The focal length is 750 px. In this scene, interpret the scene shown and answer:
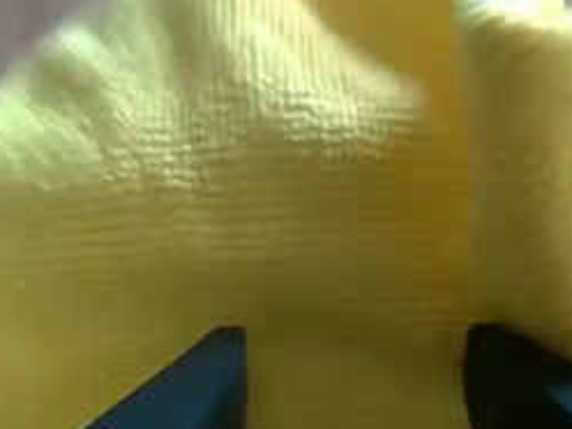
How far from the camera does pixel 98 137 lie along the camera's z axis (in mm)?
113

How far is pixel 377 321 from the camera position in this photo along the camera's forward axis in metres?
0.104

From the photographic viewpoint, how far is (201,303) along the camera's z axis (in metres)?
0.108

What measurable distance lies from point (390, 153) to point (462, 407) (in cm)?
3.7

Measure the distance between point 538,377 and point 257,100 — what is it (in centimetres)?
5.3

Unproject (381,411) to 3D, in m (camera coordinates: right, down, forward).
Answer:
(0.014, 0.028, 0.106)

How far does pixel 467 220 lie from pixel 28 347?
66 millimetres

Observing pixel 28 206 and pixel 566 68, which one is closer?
pixel 566 68

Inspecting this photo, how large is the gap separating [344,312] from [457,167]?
0.025 m

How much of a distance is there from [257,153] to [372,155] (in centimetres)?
1.6

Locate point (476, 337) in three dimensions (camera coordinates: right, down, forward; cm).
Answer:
(2.6, 1.7, 10.1)

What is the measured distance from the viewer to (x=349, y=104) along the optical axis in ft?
0.353

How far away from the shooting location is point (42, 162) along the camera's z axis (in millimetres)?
112

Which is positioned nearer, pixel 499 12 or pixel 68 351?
pixel 499 12

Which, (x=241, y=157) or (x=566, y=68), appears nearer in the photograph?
(x=566, y=68)

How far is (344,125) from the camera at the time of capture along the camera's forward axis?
10.5cm

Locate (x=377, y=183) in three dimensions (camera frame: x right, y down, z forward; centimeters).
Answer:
(1.3, -0.4, 10.4)

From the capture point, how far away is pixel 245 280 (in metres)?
0.106

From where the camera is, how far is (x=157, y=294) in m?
0.108

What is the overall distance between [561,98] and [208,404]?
53 millimetres

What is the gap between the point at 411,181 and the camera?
0.340ft
